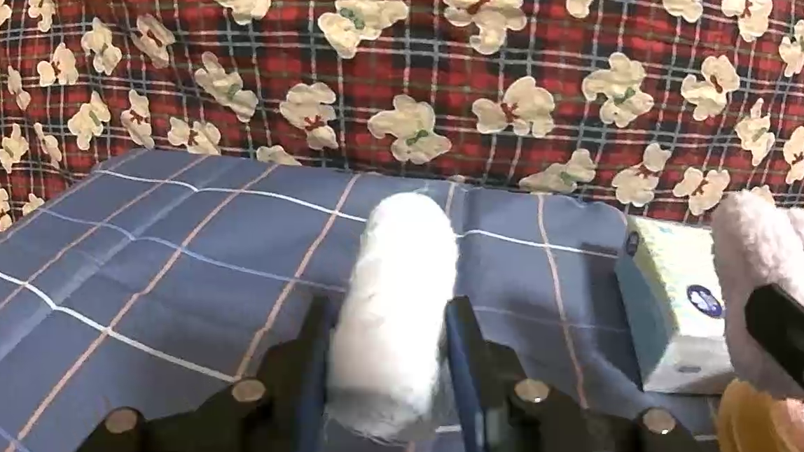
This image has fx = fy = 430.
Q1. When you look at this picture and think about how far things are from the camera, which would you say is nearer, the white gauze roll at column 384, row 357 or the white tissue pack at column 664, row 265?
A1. white gauze roll

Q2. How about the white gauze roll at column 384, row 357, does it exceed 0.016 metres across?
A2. Yep

